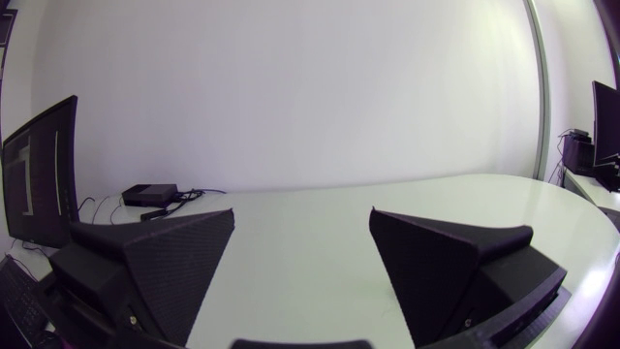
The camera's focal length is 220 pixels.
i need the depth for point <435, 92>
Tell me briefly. The camera is separated from point <435, 92> by 720 millimeters.
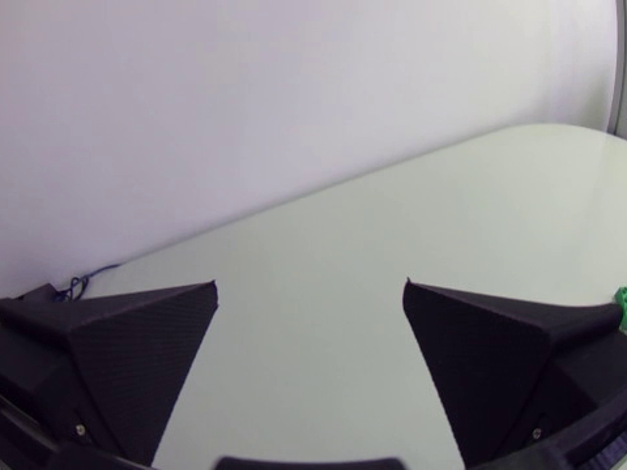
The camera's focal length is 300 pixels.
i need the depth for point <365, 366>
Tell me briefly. The camera is separated from point <365, 366> by 325 millimeters.
